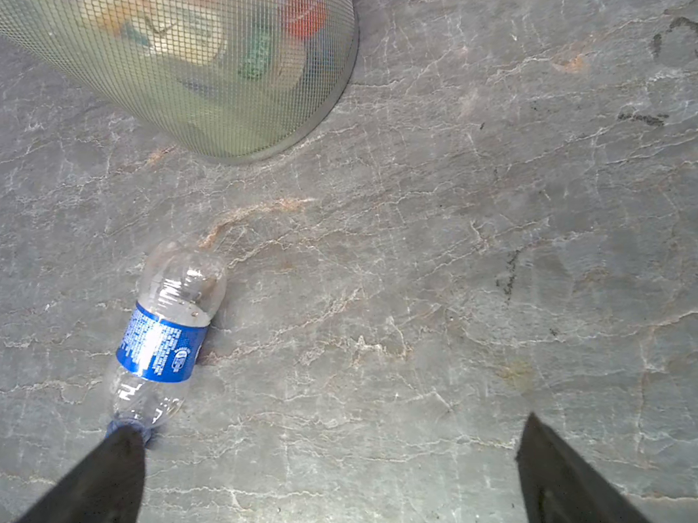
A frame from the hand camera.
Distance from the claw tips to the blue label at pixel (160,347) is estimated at 26 cm.
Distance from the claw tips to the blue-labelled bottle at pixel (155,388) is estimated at 30 cm.
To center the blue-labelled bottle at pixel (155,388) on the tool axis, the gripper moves 13 cm to the left and 19 cm down.
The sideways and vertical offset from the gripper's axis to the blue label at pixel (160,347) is 12 cm to the left and 14 cm down.
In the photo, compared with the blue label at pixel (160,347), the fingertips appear lower.
